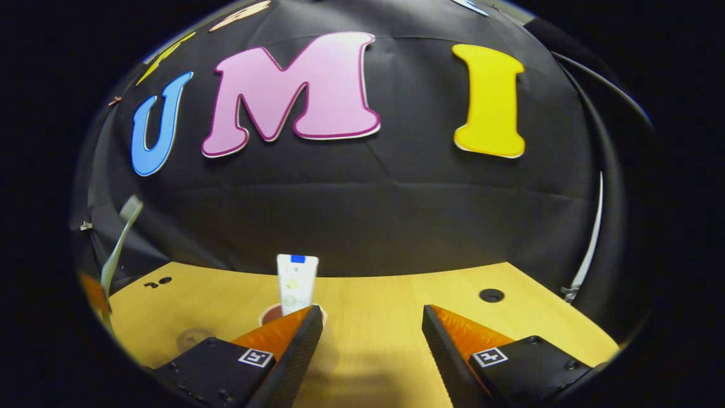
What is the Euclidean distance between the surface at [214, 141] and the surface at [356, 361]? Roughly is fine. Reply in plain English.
I'd say 489 mm.
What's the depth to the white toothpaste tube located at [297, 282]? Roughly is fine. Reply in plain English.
Its depth is about 200 mm.
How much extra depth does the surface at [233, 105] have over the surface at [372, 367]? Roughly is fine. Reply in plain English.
Approximately 117 mm.
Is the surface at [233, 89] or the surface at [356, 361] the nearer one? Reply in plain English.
The surface at [356, 361], it seems.
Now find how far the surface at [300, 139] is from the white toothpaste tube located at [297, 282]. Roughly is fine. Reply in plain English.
Estimated: 265 mm.
